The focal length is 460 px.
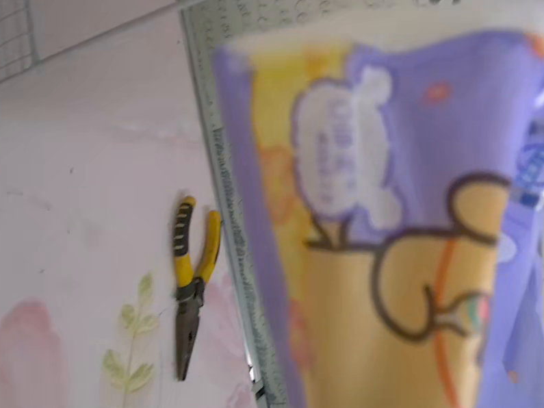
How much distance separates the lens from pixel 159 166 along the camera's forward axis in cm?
49.6

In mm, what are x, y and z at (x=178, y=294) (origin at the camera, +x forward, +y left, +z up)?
(481, 82, -81)

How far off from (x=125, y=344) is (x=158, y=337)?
1.36 inches

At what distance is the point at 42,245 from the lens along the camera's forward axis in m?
0.387

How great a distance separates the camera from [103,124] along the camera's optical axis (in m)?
0.449

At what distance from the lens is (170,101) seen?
1.720ft

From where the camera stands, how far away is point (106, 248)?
1.403ft

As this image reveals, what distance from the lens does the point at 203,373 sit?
0.492m

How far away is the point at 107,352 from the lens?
41.3cm

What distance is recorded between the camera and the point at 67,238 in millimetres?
403

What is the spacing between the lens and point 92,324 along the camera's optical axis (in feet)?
1.332

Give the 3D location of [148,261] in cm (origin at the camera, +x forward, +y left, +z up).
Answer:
(46.2, 10.5, -4.8)

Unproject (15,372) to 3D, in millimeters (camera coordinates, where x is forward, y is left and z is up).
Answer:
(356, 160, -103)
